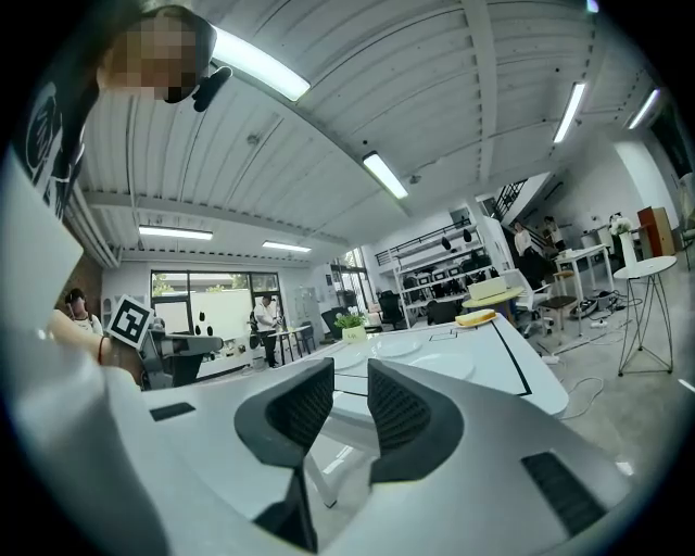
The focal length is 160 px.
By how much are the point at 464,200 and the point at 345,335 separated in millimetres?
3991

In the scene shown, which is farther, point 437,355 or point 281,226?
point 281,226

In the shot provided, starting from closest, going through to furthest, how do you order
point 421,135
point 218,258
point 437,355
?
1. point 437,355
2. point 421,135
3. point 218,258

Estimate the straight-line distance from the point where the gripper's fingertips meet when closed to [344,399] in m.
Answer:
0.281

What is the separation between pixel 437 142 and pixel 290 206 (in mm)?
2608

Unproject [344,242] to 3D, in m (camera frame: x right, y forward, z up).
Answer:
(-0.175, 4.683, 1.086)

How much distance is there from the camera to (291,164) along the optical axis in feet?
5.978

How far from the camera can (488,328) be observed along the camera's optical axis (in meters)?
0.431

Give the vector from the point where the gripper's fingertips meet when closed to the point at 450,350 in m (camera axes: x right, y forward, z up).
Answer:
(0.285, 0.289, -0.144)

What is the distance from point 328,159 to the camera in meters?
1.891

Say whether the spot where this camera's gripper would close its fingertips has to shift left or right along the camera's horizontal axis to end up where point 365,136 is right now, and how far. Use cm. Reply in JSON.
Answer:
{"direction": "right", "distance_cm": 18.9}

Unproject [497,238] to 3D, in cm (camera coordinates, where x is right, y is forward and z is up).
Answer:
(444.6, 387.7, 126.0)

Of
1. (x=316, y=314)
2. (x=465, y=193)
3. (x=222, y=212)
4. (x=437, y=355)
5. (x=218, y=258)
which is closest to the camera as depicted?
(x=437, y=355)

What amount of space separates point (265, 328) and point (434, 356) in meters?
3.396

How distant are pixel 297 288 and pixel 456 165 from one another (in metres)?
4.959

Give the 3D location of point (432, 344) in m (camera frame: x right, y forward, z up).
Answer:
(0.267, 0.481, -0.212)

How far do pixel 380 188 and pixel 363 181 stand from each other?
1.024 feet

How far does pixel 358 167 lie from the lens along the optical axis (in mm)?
1949

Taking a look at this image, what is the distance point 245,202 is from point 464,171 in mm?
4024

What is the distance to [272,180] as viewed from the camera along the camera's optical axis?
6.525ft

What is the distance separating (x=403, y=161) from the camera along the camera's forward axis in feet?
7.109

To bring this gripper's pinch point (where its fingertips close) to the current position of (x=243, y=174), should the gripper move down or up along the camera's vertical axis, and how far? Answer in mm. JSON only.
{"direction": "up", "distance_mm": 1446}

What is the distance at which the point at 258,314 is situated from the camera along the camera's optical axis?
301.7cm

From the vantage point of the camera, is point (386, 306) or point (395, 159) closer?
point (395, 159)

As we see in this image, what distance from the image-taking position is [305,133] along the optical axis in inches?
56.48

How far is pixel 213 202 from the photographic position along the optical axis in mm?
1941

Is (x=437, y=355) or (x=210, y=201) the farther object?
(x=210, y=201)
